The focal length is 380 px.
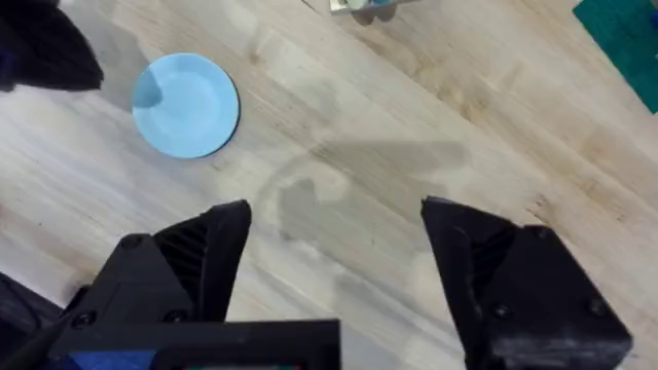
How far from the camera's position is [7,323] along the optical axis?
434mm

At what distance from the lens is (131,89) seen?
16.44 inches

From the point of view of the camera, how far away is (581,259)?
466 mm

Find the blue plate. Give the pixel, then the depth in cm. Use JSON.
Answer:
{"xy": [185, 105], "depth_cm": 41.8}

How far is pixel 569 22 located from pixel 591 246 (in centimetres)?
27.1

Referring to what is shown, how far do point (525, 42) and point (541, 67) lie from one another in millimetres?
34

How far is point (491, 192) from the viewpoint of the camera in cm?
45.1

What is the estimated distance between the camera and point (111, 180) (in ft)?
1.40

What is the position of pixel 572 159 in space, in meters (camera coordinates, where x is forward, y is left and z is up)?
(0.452, -0.287, 0.024)

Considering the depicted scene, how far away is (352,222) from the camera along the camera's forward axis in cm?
44.6

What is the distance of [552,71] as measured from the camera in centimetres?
44.0

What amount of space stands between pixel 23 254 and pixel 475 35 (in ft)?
1.89

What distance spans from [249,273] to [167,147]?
0.17 meters

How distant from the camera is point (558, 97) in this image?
0.44 metres

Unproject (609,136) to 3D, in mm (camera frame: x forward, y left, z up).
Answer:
(451, -331, 52)

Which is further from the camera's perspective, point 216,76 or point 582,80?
point 582,80

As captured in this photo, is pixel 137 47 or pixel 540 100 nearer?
pixel 137 47
